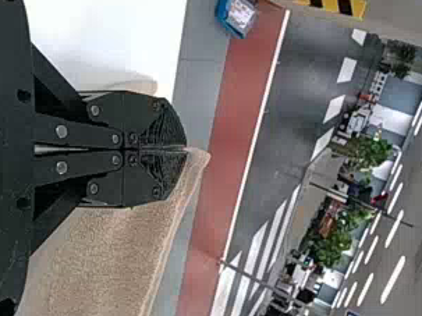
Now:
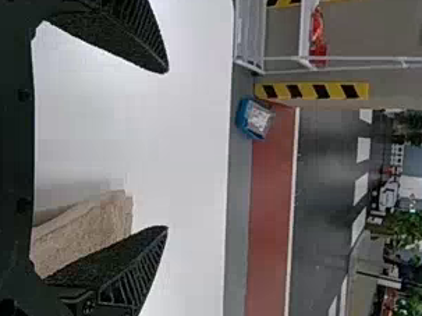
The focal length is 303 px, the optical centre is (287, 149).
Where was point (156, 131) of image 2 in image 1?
[81, 17]
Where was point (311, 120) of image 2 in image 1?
[300, 27]
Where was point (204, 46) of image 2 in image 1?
out of view
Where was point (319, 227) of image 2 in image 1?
[284, 137]
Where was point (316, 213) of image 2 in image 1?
[284, 124]
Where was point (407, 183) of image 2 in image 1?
[379, 112]
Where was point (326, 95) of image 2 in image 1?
[319, 4]
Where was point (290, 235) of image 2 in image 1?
[254, 140]
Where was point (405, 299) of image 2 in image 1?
[347, 212]
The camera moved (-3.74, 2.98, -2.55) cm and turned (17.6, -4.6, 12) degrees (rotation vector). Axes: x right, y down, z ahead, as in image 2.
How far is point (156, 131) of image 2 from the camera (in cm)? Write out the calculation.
Same point in image 1: (81, 17)
Lens distortion: small
Corrected for the turn = (81, 17) rotated by (-17.6, 4.6, -12) degrees = (114, 158)
Parallax in x = 114 - 156 = -42 px
Pixels from centre = 114 - 287 = -173 px
Depth = (focal length * move right - pixels from centre * move ahead) / parallax = (303 * (-3.74) - (-173) * (-2.55)) / (-42) = (-1133.22 - 441.15) / (-42) = -1574.37 / (-42) = 37.5 cm
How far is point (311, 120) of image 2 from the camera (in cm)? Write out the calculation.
Same point in image 1: (300, 27)
Lens distortion: small
Corrected for the turn = (300, 27) rotated by (-17.6, 4.6, -12) degrees = (308, 123)
Parallax in x = 308 - 311 = -3 px, too small to triangulate
Estimated depth: about 348.4 cm
